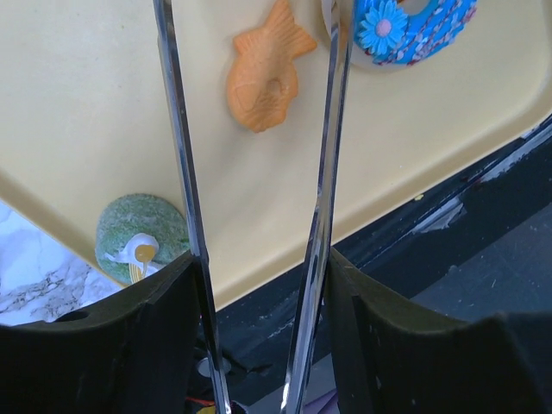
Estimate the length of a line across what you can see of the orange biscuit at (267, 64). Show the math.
Physical size ≈ 3.2 cm
Opposite edges: (237, 52), (297, 76)
Size in the image = sqrt((297 - 237)^2 + (76 - 52)^2) = 65 px
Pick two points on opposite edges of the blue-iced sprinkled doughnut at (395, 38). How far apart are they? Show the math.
Physical size ≈ 4.8 cm
Opposite edges: (355, 32), (458, 32)
Size in the image = 458 - 355 = 103 px
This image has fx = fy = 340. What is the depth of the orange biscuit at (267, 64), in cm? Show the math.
Depth = focal length * physical size / size in the image = 340 * 3.2 / 65 = 16.7 cm
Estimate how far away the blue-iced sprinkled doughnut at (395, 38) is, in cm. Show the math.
Depth = focal length * physical size / size in the image = 340 * 4.8 / 103 = 15.8 cm
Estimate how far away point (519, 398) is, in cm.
3.4
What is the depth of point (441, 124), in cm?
20.5
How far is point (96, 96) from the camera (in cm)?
17.6
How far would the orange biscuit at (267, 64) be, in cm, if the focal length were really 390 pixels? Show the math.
Depth = focal length * physical size / size in the image = 390 * 3.2 / 65 = 19.2 cm
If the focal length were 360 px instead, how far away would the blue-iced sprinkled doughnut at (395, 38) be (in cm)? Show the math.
Depth = focal length * physical size / size in the image = 360 * 4.8 / 103 = 16.8 cm
